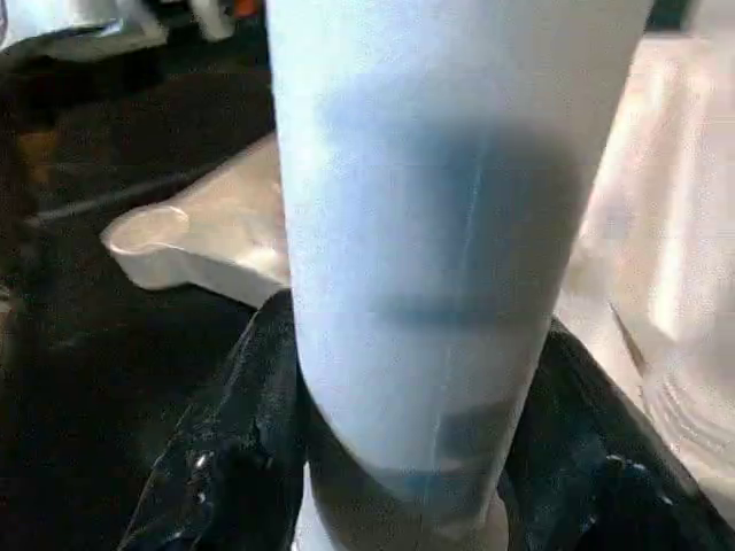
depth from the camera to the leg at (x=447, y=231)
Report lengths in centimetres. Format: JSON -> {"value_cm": 5}
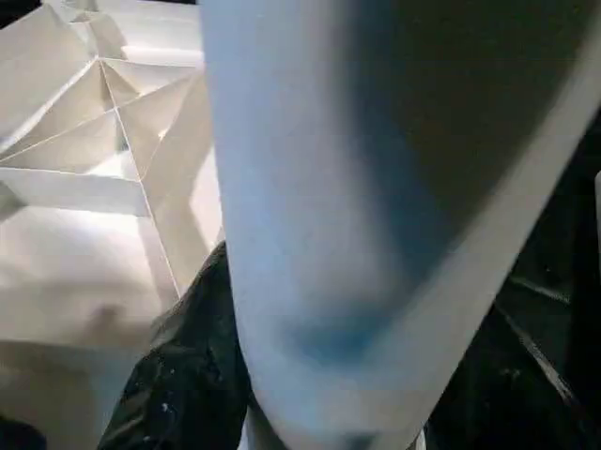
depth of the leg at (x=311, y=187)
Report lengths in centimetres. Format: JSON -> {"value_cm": 5}
